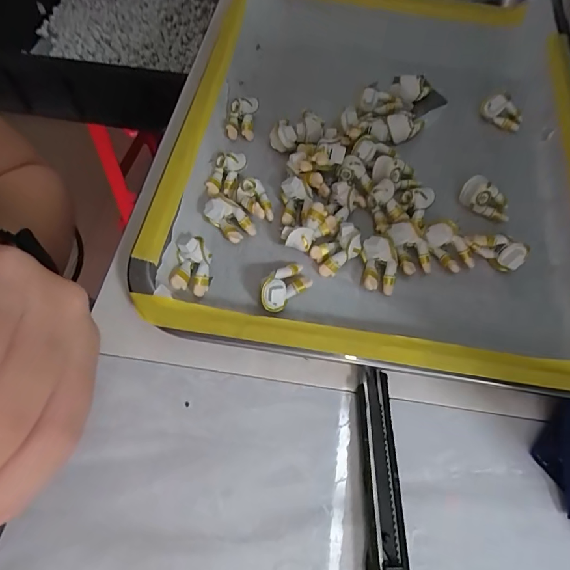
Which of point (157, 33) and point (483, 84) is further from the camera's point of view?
point (157, 33)

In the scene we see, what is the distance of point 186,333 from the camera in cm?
18.6

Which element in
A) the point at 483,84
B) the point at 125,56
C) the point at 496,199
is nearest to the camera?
the point at 496,199

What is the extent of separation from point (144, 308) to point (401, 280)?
138mm

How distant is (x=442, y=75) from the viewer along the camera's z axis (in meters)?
0.323

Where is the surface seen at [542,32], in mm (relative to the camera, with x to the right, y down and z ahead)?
(211, -206, 315)

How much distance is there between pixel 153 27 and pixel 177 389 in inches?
30.68

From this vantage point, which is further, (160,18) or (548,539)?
(160,18)

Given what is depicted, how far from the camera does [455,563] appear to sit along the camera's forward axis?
0.162 metres

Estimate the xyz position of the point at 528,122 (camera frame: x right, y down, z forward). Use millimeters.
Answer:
(173, -116, 275)

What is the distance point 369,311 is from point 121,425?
13.8 cm

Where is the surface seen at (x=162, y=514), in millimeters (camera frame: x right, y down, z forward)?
(-54, 100, 169)

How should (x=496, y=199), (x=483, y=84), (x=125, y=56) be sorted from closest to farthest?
(x=496, y=199), (x=483, y=84), (x=125, y=56)

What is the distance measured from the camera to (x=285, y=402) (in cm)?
19.1

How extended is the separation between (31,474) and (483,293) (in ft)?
0.718

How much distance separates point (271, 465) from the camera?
0.178 m

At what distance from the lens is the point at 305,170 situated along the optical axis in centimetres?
23.0

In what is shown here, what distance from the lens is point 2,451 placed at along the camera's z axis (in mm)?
103

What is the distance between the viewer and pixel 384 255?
0.209 m

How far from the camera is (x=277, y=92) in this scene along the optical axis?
0.299 meters

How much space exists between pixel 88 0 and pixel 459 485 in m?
1.019

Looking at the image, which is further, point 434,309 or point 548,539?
point 434,309

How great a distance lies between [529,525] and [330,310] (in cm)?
13.0
